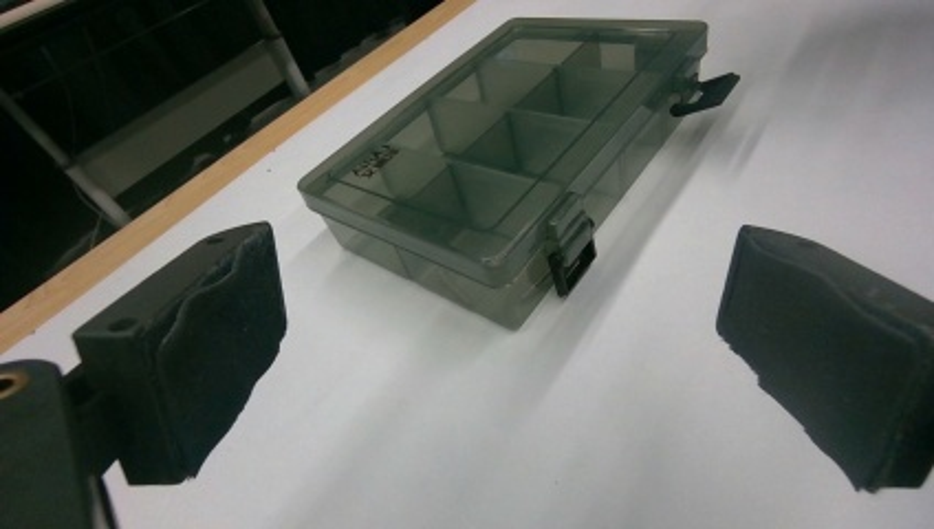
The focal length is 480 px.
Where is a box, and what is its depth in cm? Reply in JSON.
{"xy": [468, 192], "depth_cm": 20.7}
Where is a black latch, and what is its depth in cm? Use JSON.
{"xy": [571, 250], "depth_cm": 19.4}
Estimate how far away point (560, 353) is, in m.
0.192
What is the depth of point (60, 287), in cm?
36.3
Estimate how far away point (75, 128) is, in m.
1.369
